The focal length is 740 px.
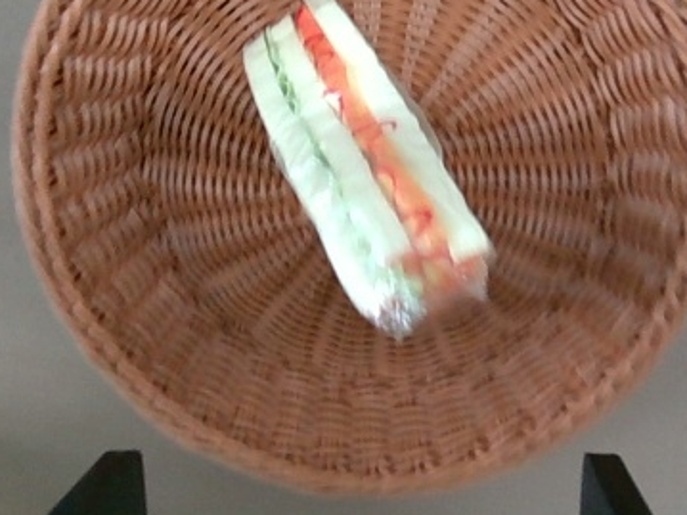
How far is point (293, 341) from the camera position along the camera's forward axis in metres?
0.373

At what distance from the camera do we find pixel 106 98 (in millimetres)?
330

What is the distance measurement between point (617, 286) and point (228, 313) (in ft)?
0.611

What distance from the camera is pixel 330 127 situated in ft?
0.901

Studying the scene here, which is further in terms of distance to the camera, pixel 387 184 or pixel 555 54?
pixel 555 54

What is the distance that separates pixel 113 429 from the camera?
1.385ft

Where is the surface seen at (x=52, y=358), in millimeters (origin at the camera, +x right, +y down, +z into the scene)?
(-152, 53, 411)

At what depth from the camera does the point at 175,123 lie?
346 mm

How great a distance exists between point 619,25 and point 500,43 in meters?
0.052

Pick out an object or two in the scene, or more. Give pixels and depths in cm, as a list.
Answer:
- sandwich (368, 159): 26.1 cm
- basket (152, 332): 35.5 cm

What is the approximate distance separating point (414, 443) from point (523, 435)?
5.2cm

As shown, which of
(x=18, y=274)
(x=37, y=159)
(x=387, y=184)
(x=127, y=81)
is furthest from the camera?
(x=18, y=274)

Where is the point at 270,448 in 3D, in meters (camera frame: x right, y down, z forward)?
(-0.033, 0.089, 0.355)

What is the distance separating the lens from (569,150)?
33.3cm

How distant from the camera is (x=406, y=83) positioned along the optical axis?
331 mm

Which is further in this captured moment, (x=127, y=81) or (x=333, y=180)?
(x=127, y=81)

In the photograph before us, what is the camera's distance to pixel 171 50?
0.338 meters
